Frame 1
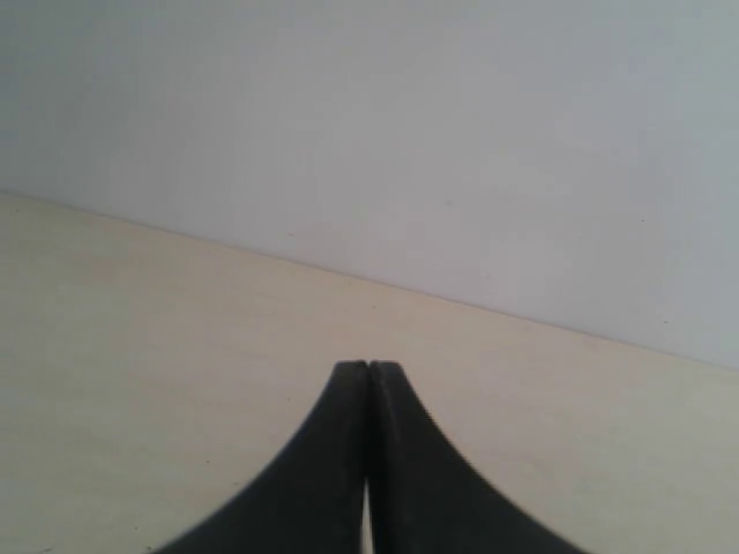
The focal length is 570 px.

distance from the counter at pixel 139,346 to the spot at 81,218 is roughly 0.254 m
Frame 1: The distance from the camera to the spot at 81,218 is 0.654 m.
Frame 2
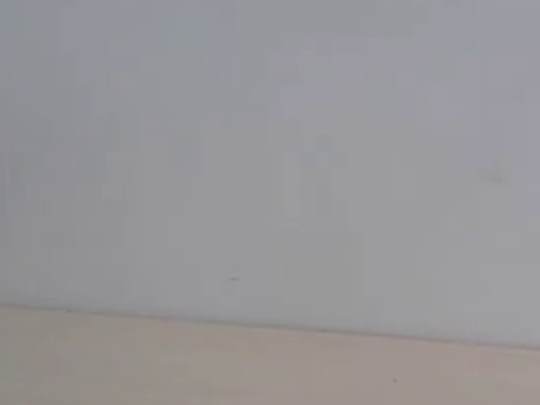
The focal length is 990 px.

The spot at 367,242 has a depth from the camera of 0.680 m.
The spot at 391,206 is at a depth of 0.670 m.
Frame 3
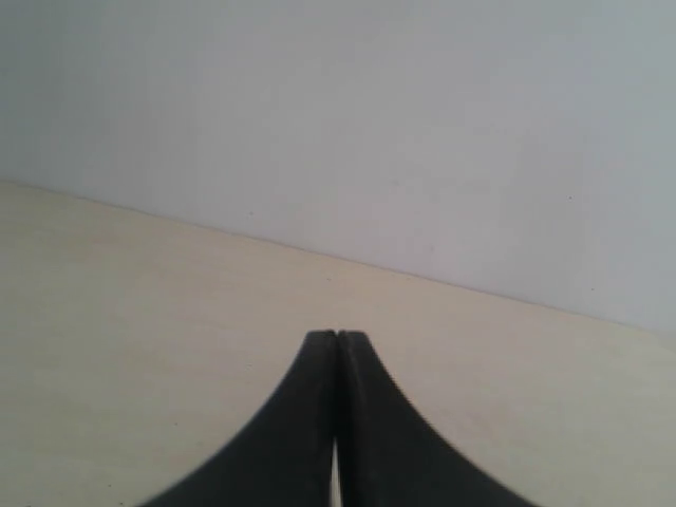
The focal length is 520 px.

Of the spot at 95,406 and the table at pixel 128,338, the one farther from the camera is the table at pixel 128,338.
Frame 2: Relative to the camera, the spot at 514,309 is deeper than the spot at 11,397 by 0.107 m.
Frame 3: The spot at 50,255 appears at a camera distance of 0.531 m.
